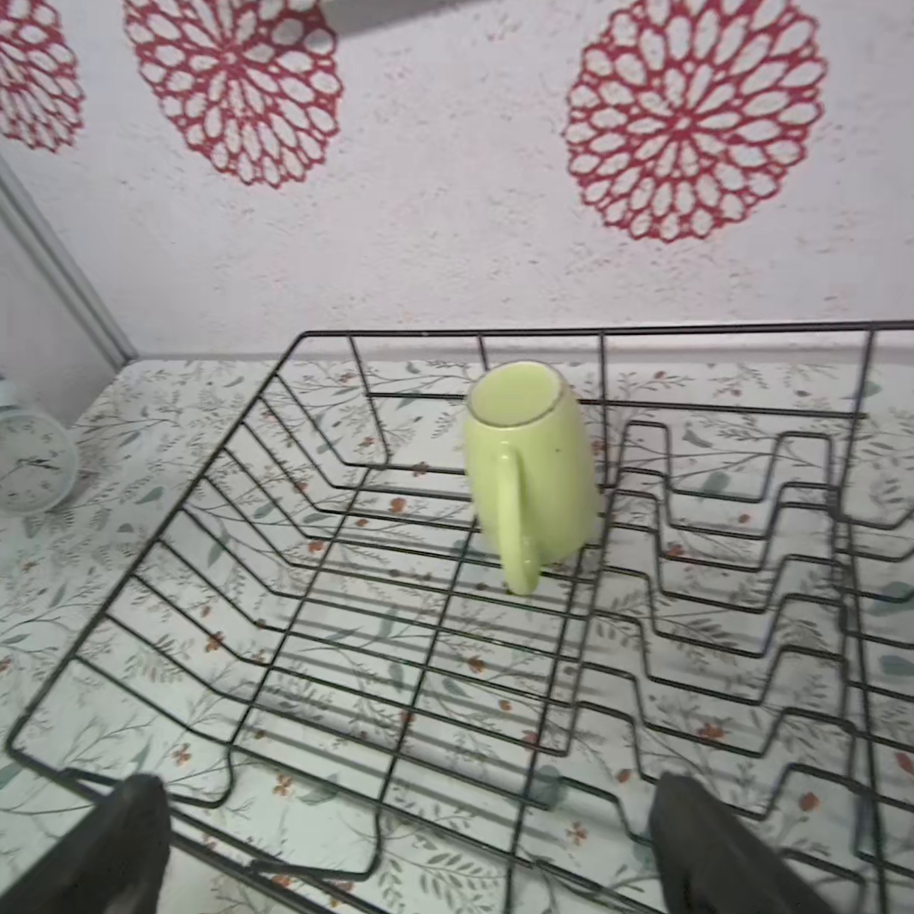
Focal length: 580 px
Input: Pick the rack at pixel (843, 625) as your reference: is the lime-green mug to the left or to the right in the frame?
Output: left
Input: Moving forward 20 in, would the gripper's fingertips go farther than the rack at pixel (843, 625)? Return a boolean.
Output: True
Input: Does the rack at pixel (843, 625) need to move down or up in the image so that it reaches the lime-green mug?
Output: up
